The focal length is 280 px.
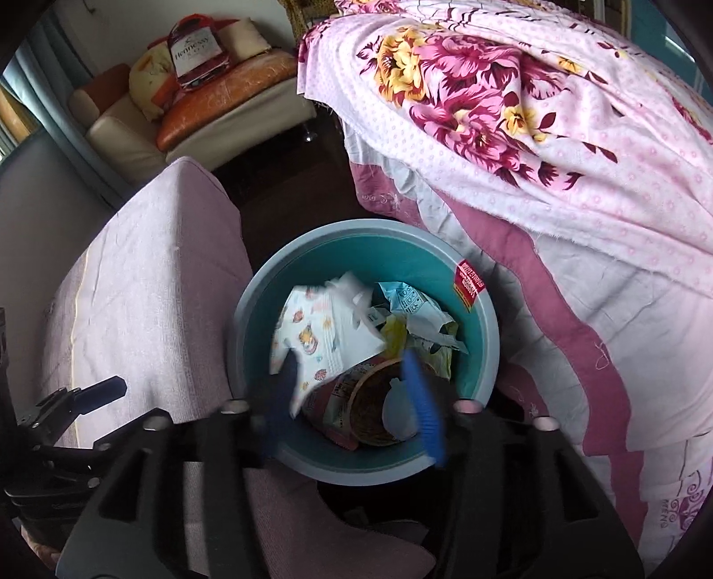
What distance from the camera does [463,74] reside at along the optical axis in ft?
0.570

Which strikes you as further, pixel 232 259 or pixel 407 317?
pixel 232 259

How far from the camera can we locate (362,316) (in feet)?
0.809

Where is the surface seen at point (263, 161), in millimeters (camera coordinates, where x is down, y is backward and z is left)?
(-593, -1144, 418)

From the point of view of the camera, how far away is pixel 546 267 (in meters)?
0.188

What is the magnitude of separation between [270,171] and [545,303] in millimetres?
1181

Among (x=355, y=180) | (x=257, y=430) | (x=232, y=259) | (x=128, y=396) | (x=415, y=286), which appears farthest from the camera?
(x=355, y=180)

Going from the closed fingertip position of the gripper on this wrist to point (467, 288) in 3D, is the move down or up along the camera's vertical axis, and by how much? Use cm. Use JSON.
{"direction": "up", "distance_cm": 3.6}

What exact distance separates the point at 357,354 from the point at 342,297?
5.4 cm

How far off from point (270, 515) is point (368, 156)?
54.0 cm

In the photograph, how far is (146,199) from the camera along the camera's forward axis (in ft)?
1.052

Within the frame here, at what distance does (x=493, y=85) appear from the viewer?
0.153 meters

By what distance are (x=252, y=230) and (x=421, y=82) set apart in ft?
2.918

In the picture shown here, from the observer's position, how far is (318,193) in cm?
98.1

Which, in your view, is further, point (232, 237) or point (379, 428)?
point (232, 237)

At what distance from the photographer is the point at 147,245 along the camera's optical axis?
26.1 cm

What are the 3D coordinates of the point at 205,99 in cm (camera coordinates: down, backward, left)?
(-73.7, -77.4, 57.4)

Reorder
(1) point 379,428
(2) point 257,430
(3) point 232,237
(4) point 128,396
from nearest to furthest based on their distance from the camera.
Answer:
(2) point 257,430, (4) point 128,396, (1) point 379,428, (3) point 232,237

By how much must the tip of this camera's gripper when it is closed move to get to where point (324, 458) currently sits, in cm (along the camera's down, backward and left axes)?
(10.7, -6.9, 2.5)

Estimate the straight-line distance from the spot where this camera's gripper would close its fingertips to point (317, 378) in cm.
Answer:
11.9

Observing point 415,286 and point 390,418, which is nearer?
point 390,418

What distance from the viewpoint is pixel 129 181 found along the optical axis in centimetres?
77.9

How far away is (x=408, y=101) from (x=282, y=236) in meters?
0.783

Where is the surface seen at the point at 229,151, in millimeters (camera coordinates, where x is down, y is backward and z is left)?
(-547, -926, 494)

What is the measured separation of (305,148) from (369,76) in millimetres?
956

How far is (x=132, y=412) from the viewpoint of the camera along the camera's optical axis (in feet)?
0.551

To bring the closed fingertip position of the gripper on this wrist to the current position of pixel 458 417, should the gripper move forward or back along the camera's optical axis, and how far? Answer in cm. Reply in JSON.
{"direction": "back", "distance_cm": 5.9}
